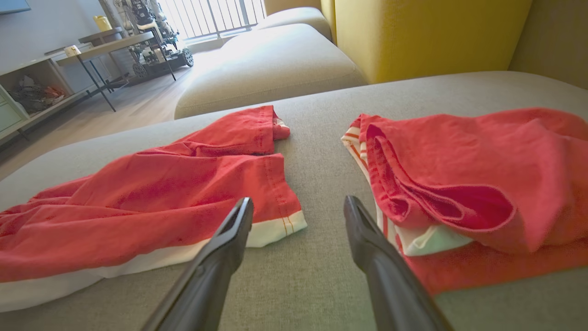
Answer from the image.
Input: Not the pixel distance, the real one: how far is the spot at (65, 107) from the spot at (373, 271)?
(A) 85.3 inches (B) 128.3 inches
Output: B
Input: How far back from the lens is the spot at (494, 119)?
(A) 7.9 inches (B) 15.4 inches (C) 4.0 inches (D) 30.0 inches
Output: A
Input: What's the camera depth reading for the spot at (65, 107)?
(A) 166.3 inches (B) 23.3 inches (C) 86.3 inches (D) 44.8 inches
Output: C
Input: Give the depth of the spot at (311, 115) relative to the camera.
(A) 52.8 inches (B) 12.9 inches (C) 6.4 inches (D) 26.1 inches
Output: B
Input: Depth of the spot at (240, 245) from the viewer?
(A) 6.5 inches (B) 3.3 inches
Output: B
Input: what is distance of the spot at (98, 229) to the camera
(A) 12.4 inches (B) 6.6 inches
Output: B
